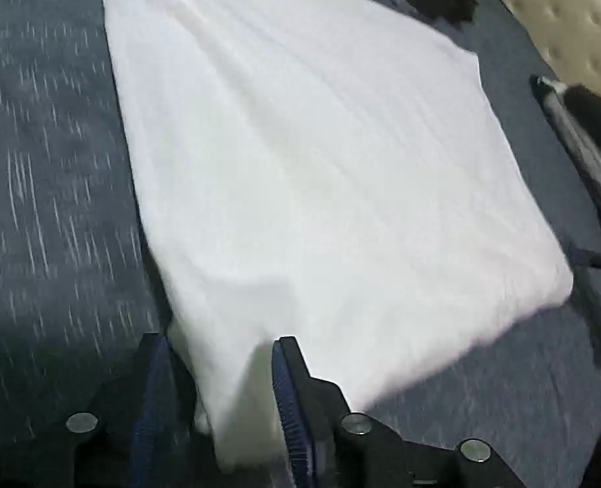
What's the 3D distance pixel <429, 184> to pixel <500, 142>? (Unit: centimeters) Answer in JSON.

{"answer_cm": 22.6}

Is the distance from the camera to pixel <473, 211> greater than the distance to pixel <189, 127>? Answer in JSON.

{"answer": true}

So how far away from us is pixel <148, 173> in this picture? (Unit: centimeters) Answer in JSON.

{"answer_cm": 15.9}

